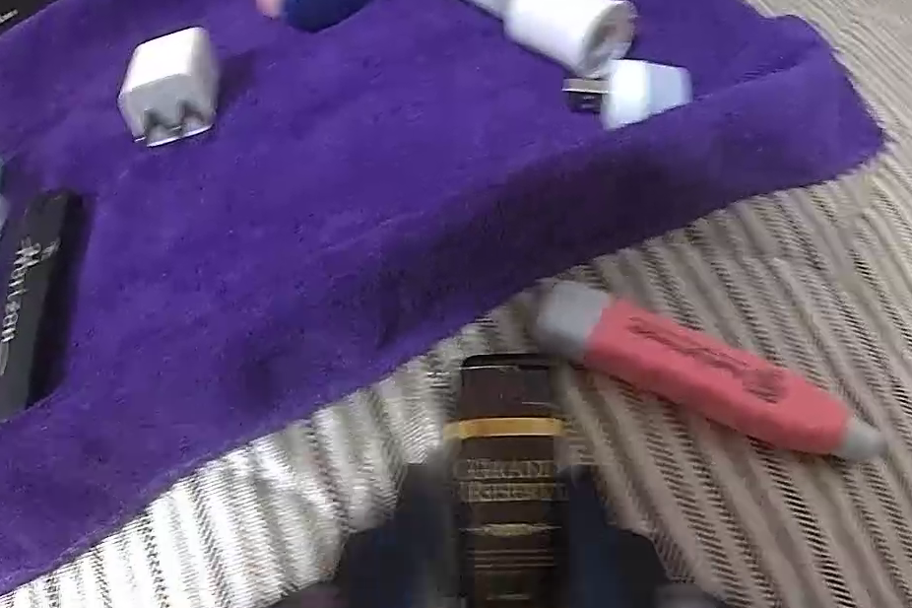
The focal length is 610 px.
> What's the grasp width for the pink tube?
~1.8 cm.
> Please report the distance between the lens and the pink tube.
~12.9 cm.
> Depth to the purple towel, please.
~16.2 cm.
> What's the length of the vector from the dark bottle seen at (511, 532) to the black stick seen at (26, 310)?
~14.2 cm.
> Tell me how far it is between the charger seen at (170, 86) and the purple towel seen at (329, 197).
~6.8 cm.
